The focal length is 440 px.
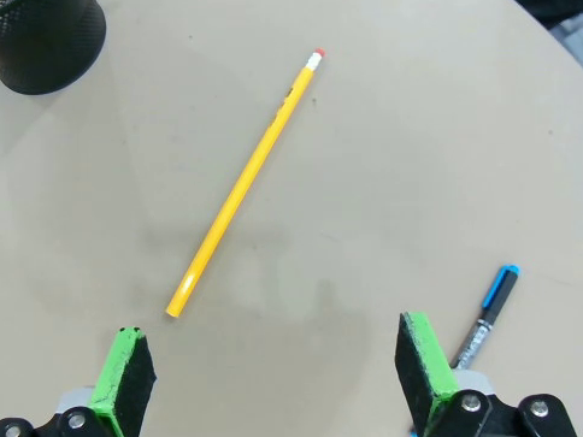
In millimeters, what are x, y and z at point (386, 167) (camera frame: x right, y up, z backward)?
(60, 32, -271)

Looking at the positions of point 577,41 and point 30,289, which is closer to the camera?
point 30,289

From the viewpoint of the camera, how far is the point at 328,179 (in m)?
0.262

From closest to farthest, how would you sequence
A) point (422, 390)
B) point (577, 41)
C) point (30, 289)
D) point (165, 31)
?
point (422, 390), point (30, 289), point (165, 31), point (577, 41)

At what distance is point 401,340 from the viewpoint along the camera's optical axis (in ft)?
0.420

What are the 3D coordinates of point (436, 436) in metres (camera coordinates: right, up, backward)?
(0.030, -0.044, -0.079)

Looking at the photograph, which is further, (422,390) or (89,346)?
(89,346)

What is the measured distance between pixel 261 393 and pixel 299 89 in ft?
0.595

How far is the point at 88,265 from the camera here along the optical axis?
0.229 meters

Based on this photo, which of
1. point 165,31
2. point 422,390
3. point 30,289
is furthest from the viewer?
point 165,31

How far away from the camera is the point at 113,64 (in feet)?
0.803

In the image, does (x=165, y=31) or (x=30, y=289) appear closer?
(x=30, y=289)

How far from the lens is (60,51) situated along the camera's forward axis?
0.207 metres

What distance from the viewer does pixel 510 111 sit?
29.7 centimetres

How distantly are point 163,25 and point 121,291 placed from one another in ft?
0.549

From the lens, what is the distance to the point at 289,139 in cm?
26.1

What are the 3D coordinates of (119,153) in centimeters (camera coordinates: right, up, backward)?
(-9.9, 3.8, -24.0)

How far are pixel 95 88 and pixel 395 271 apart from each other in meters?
0.216

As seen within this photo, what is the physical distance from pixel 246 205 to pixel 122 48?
127mm

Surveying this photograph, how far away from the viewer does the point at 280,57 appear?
0.873ft

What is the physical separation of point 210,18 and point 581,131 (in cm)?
30.9

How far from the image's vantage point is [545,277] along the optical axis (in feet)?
0.945

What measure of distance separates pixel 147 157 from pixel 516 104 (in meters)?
0.268
